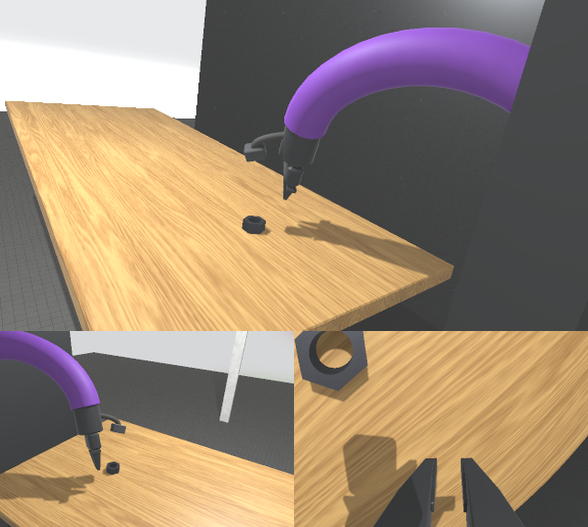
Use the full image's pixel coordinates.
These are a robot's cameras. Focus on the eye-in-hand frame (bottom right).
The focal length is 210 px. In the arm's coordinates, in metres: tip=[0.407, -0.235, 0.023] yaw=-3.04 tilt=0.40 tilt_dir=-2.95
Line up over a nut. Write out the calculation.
Nut: pixel (312, 360)
Spot straight below the gripper: (418, 419)
Offset right in the image ~ -0.064 m
Offset up in the image ~ 0.054 m
Image right, in the arm's axes = (cos(yaw), sin(yaw)) = (cos(-3.04), sin(-3.04)) = (-0.995, -0.101)
Image up, in the arm's axes = (-sin(yaw), cos(yaw)) = (0.101, -0.995)
Move = offset right * image right + offset up * image up = -0.064 * (-0.995, -0.101) + 0.054 * (0.101, -0.995) = (0.069, -0.047) m
Goal = tip + move = (0.407, -0.235) + (0.069, -0.047) = (0.476, -0.282) m
Length of the move = sqrt(0.069**2 + (-0.047)**2) = 0.083 m
Already lined up (within 0.02 m)? 0.083 >= 0.02, so no
